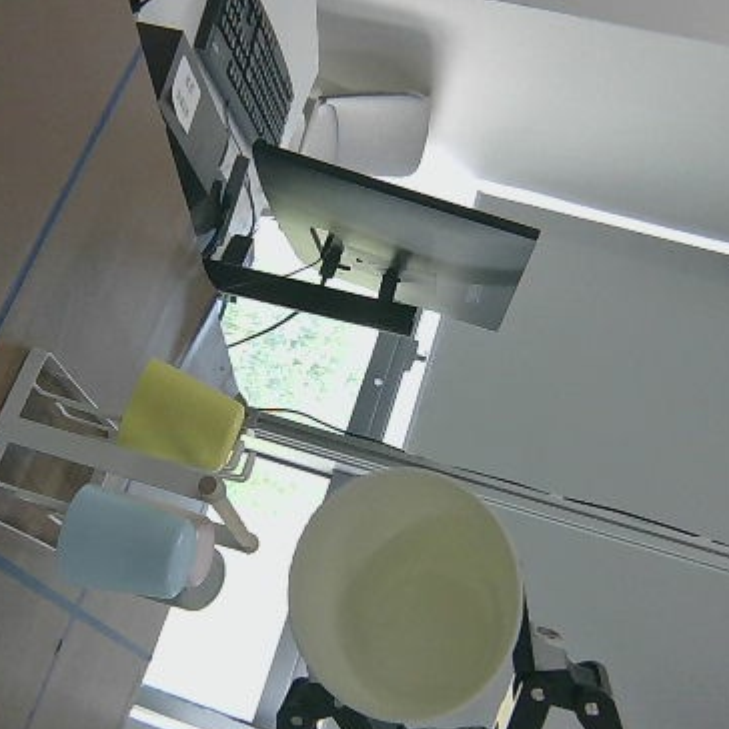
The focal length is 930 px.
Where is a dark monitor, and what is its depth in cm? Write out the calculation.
Location: (453, 257)
Endpoints: (269, 202), (519, 281)
Apparent span = sqrt((519 - 269)^2 + (281 - 202)^2) = 262 px
True span ≈ 31.6 cm
Depth = focal length * true span / apparent span = 930 * 31.6 / 262 = 112.2 cm
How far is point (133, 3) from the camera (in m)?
0.928
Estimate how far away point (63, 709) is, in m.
1.015
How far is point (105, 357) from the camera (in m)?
0.857
